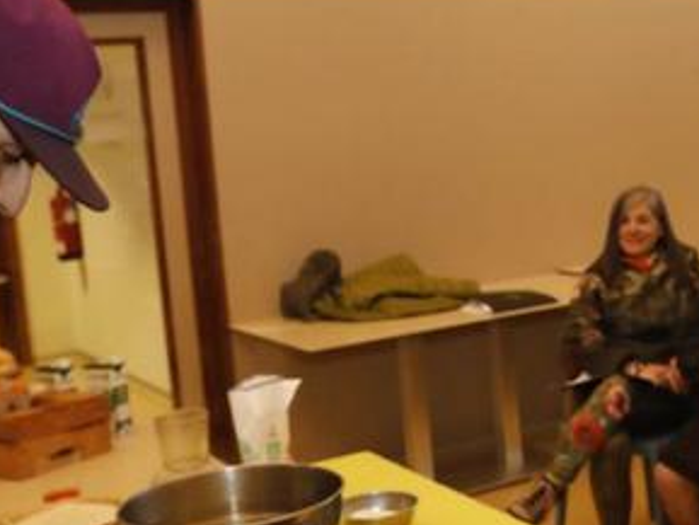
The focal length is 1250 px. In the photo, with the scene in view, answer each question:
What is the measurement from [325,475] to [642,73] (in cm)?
398

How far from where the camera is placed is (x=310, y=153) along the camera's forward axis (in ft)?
15.3

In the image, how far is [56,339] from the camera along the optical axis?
5.88m

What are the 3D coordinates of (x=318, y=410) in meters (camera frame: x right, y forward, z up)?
(-0.10, 4.76, -0.55)

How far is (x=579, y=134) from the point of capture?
512cm

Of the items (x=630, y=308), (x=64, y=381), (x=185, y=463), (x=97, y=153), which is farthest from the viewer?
(x=97, y=153)

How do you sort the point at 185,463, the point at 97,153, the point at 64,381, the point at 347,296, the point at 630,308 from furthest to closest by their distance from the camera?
the point at 97,153, the point at 347,296, the point at 630,308, the point at 64,381, the point at 185,463

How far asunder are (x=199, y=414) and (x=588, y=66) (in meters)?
3.35

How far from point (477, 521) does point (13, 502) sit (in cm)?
101

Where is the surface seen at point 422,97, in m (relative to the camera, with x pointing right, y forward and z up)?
(0.28, 4.83, 0.63)

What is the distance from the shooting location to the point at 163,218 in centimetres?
463

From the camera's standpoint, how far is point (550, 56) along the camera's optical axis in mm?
5028

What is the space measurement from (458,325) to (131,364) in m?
1.67

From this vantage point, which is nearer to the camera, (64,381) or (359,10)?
(64,381)

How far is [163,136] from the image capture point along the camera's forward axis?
4582 millimetres

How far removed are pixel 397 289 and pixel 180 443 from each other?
2.36 metres

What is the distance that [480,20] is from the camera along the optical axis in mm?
4888

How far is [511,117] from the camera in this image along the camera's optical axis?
4.99 meters

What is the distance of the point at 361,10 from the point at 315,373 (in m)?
1.36

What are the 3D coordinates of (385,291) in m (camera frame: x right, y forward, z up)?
(0.14, 4.47, -0.10)

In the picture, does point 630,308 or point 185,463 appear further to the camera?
point 630,308

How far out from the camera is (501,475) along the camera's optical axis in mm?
4699
